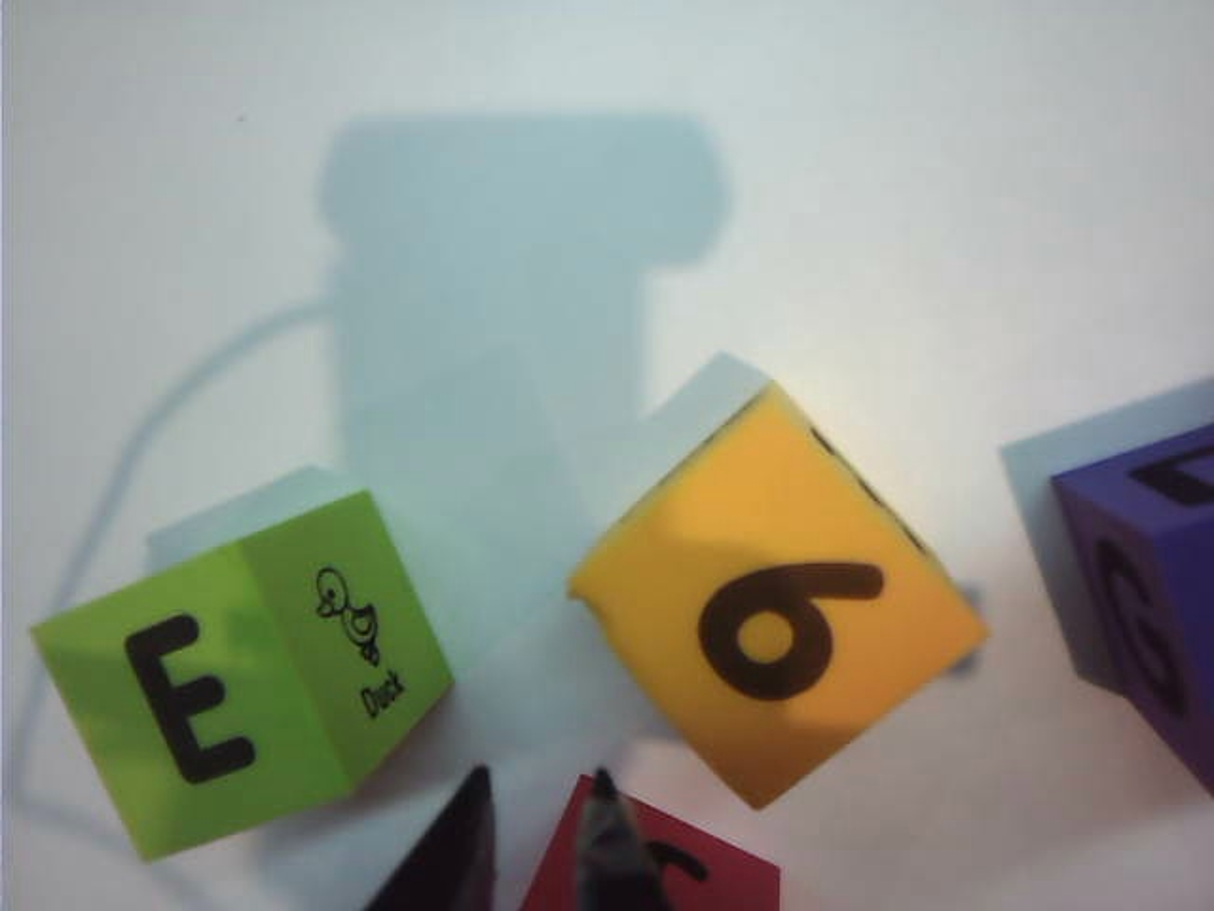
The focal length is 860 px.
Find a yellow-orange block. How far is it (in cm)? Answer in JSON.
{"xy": [769, 602], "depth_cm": 13.0}
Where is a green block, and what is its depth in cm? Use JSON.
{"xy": [238, 687], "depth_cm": 15.2}
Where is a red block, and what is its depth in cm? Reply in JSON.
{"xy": [740, 881], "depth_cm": 18.6}
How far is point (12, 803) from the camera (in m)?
0.23
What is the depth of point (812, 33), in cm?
16.5
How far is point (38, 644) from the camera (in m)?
0.16
